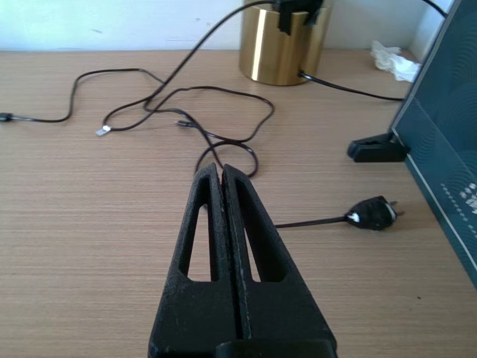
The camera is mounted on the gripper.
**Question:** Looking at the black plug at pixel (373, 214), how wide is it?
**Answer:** About 3.3 centimetres across.

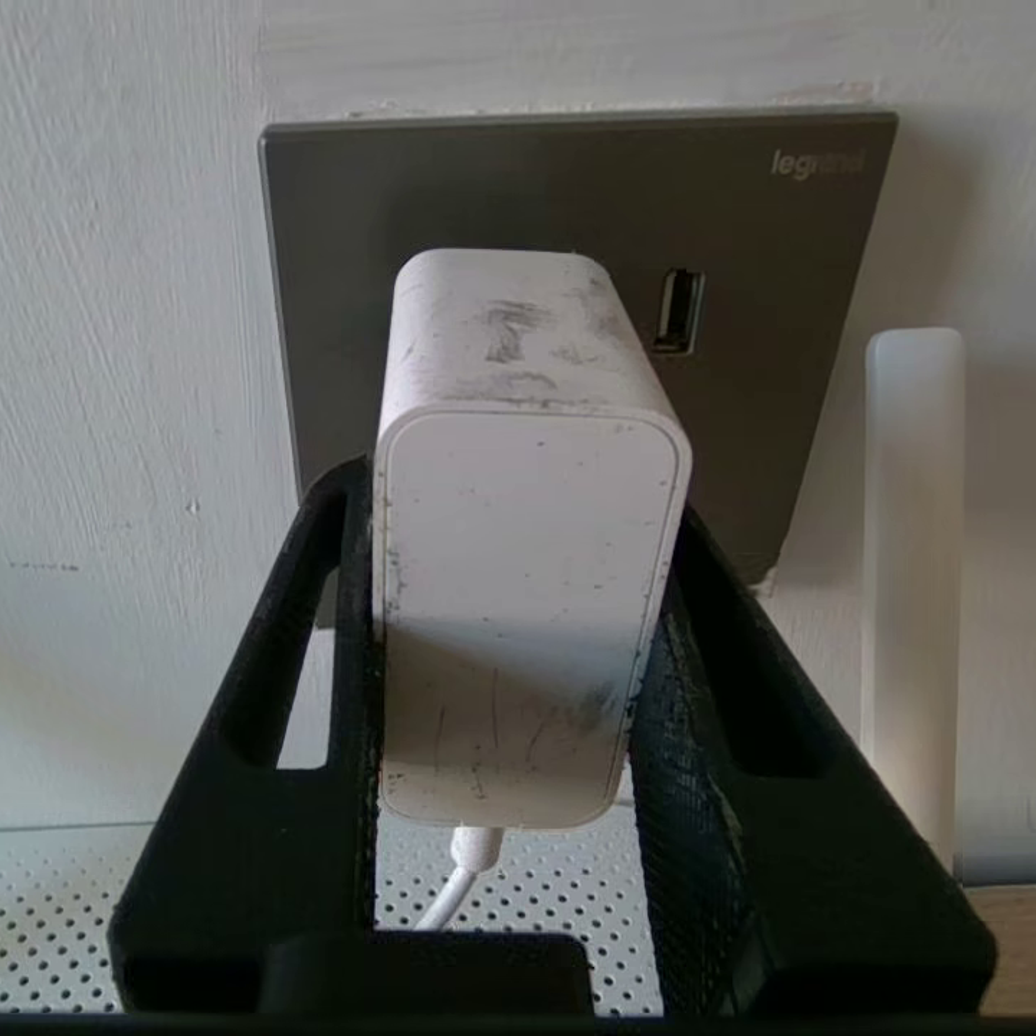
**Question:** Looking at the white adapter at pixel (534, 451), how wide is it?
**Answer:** About 3.0 centimetres across.

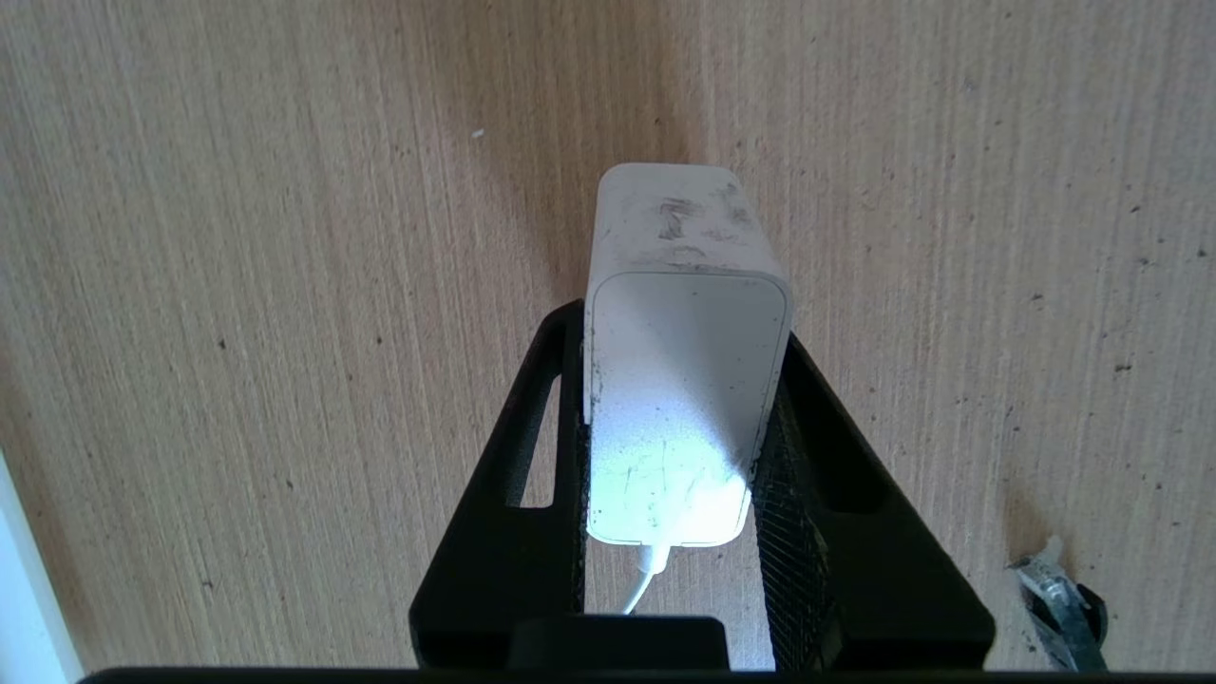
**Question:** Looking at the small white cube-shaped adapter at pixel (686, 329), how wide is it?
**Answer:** About 3.1 centimetres across.

